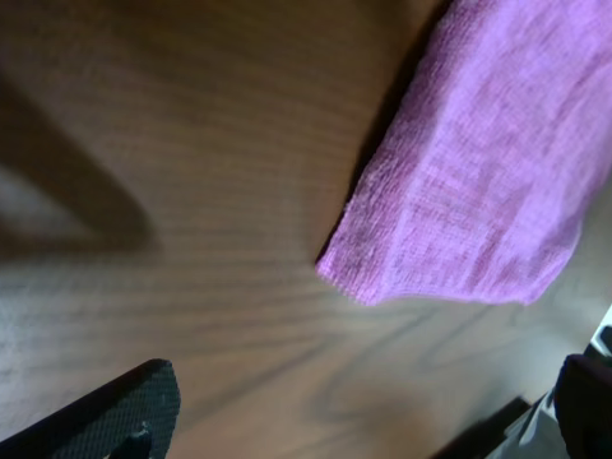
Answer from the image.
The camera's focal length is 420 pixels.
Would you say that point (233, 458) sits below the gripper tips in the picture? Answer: yes
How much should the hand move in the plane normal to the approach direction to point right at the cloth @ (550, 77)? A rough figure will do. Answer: right 10 centimetres; up 5 centimetres
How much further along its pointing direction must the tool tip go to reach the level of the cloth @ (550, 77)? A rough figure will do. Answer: 16 centimetres
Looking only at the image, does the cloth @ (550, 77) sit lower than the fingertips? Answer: no
